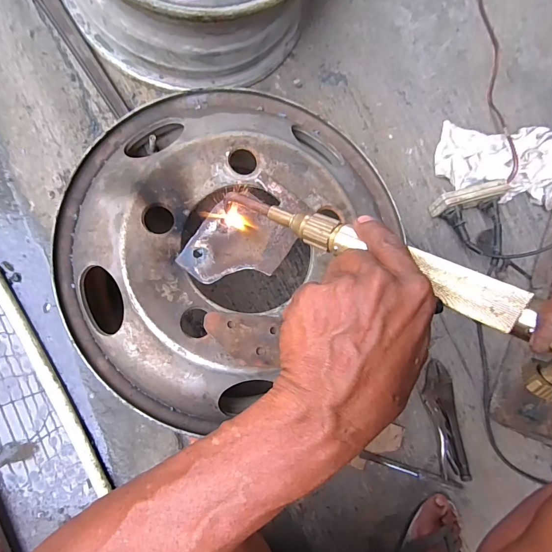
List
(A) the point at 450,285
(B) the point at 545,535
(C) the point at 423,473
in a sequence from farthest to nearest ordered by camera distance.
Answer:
(C) the point at 423,473 > (B) the point at 545,535 > (A) the point at 450,285

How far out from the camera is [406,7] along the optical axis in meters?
0.829

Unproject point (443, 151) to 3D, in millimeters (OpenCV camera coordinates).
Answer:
(314, -230, 768)

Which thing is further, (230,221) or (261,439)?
(230,221)

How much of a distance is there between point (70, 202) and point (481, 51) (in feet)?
2.821

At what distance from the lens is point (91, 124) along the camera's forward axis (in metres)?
0.621

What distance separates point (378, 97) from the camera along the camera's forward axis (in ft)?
2.519

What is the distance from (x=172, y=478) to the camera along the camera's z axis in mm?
185

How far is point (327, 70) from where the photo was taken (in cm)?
75.3

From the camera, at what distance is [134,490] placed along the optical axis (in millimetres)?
187

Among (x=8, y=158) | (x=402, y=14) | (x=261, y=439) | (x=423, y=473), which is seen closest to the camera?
(x=261, y=439)

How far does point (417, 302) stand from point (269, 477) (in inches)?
4.78

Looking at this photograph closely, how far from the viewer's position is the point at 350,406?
7.36 inches

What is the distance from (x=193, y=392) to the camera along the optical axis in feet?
1.250

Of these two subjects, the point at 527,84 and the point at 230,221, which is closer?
the point at 230,221

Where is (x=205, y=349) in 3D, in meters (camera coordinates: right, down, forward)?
(-0.078, 0.081, 0.380)

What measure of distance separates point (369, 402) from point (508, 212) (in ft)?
2.459

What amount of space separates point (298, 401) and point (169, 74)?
64.2cm

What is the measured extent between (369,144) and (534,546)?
0.646 metres

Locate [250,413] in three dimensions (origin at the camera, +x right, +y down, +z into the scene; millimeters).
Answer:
(-15, 78, 196)

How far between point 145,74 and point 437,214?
576 millimetres

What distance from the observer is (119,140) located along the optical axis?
454 mm

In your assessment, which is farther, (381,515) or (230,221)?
(381,515)
